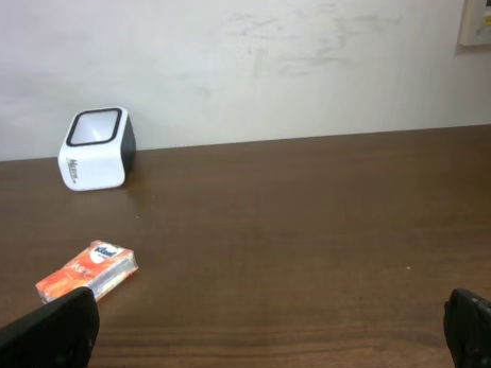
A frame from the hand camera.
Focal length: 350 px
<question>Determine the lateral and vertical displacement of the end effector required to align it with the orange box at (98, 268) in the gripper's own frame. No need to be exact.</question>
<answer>Move 16 cm left and 14 cm down.</answer>
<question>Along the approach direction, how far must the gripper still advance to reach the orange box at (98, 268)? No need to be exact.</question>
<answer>That'd be 19 cm.</answer>
